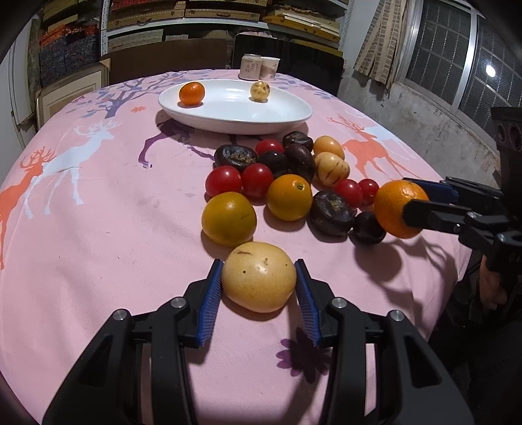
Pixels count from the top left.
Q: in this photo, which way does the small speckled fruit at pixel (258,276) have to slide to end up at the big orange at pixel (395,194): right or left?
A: right
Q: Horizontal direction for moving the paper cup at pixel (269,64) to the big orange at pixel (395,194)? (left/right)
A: right
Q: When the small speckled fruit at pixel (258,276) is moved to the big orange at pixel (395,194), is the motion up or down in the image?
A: up
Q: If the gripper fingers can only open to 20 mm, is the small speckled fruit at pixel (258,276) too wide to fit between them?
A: yes
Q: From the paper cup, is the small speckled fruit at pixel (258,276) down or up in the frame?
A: down
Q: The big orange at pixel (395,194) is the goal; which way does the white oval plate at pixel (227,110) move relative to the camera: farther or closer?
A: closer
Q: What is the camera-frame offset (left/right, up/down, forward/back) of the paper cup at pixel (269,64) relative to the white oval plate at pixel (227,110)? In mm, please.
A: 89 mm to the right, then 316 mm up, then 216 mm forward
